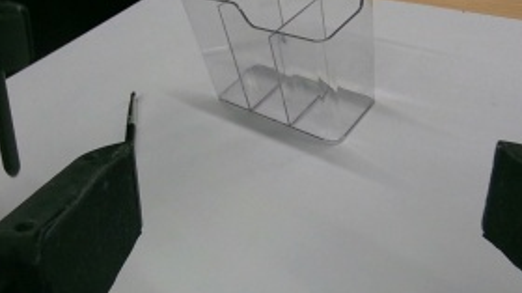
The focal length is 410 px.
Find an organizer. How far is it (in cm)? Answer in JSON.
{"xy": [282, 51], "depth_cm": 25.7}
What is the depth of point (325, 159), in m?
0.282
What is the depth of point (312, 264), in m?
0.227
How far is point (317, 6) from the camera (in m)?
0.282
